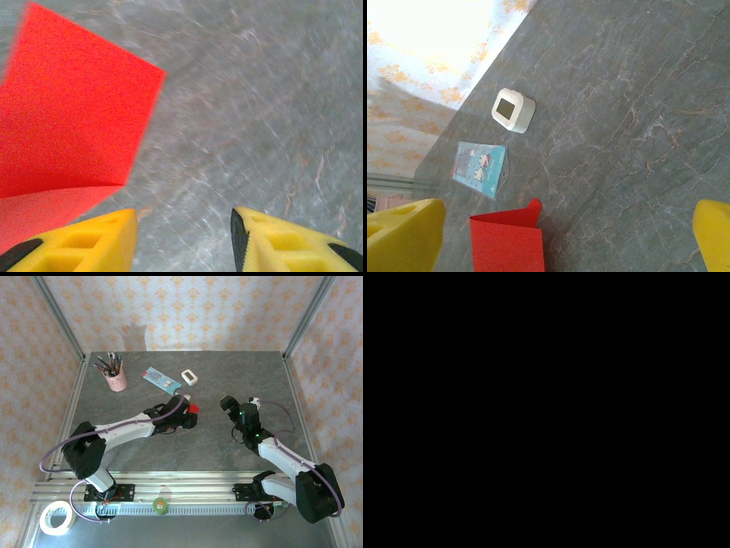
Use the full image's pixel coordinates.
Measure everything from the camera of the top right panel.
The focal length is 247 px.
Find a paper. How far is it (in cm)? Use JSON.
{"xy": [507, 247], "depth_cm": 24.1}
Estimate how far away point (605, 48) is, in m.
0.29
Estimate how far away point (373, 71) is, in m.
0.51
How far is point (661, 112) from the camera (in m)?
0.22
